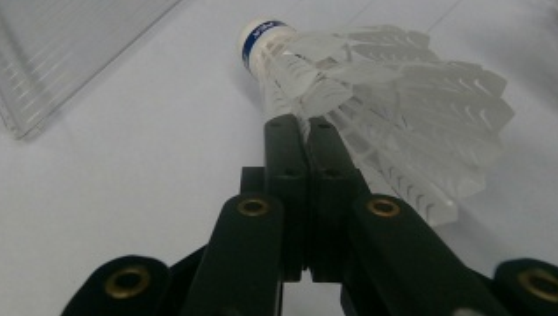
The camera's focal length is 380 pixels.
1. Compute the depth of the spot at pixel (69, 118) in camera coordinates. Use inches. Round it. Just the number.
8
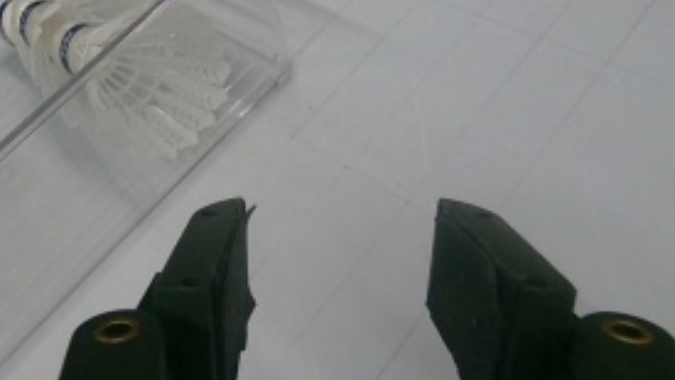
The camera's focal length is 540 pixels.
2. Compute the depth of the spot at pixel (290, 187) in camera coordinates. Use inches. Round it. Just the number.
9
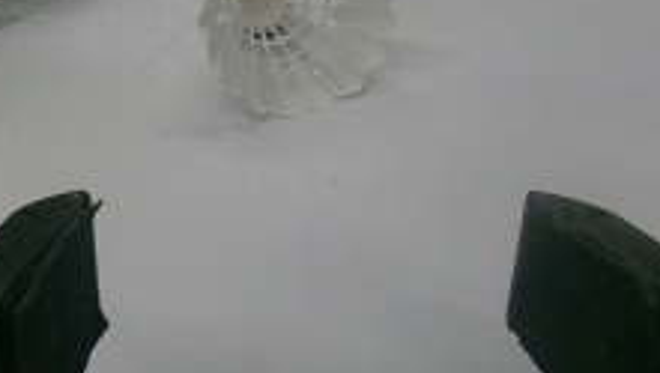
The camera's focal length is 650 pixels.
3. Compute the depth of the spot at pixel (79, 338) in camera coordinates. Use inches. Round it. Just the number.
3
